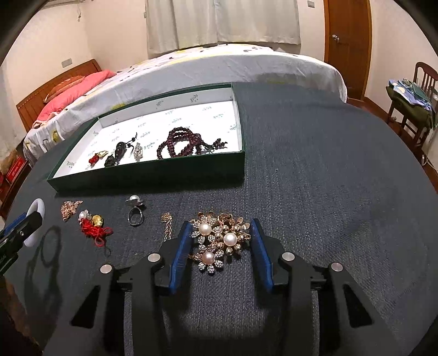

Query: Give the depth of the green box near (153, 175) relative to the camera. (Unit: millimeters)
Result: about 160 millimetres
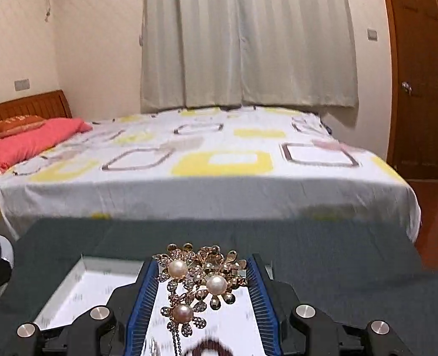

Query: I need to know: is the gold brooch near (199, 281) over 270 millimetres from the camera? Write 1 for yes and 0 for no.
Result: 0
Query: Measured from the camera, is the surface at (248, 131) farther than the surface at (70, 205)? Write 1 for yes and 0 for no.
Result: 1
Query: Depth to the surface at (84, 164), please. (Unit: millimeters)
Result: about 835 millimetres
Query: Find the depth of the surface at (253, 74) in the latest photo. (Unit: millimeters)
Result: about 1766 millimetres
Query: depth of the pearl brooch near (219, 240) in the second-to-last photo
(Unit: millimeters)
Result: about 119 millimetres
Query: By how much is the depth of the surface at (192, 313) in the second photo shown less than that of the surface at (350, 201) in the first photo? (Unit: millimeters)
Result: 24 millimetres
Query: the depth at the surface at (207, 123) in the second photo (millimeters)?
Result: about 1378 millimetres
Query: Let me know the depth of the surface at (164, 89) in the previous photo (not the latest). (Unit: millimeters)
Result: about 475 millimetres
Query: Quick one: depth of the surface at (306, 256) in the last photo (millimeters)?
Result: about 429 millimetres
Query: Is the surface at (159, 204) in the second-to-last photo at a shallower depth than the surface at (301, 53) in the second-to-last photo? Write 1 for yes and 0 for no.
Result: 1
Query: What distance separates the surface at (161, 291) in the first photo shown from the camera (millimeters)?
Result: about 61 millimetres
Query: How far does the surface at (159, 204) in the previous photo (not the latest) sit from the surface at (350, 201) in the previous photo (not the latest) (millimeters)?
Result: about 192 millimetres
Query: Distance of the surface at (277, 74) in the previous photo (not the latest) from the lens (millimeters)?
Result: about 427 millimetres
